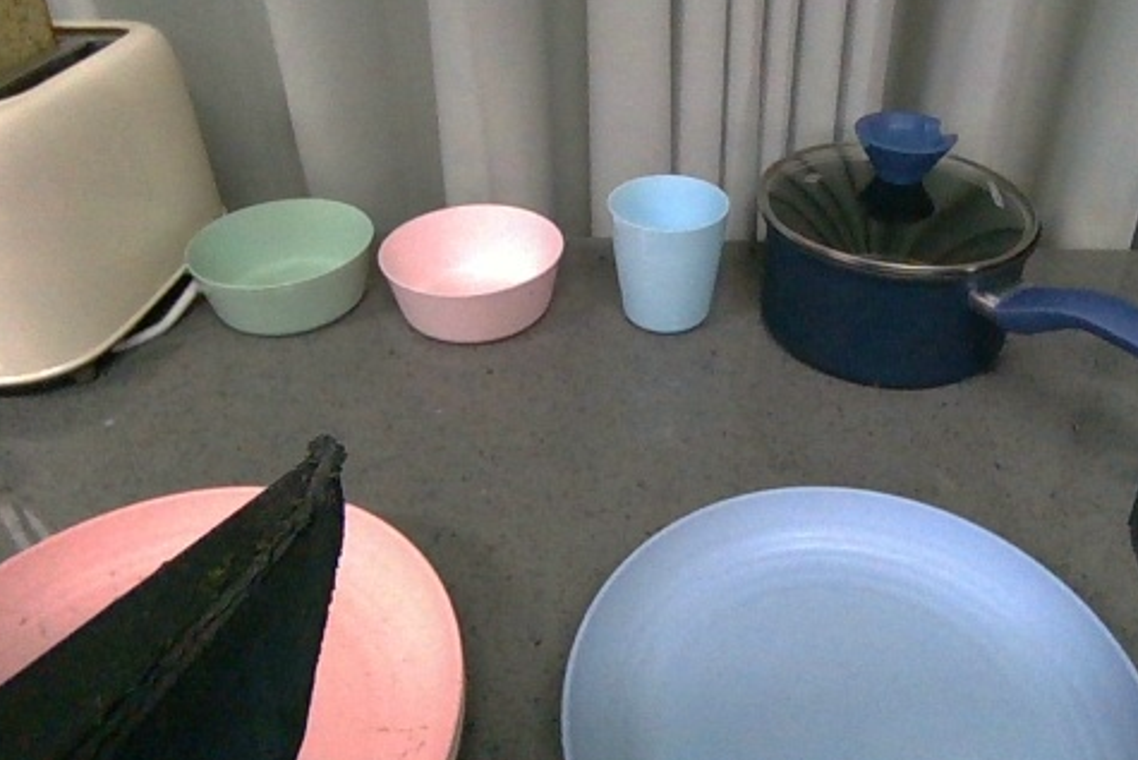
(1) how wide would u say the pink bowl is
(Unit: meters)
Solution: ~0.110 metres
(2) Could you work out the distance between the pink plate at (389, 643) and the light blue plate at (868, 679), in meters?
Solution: ~0.197 metres
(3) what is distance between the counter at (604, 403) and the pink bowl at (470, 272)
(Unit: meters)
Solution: ~0.165 metres
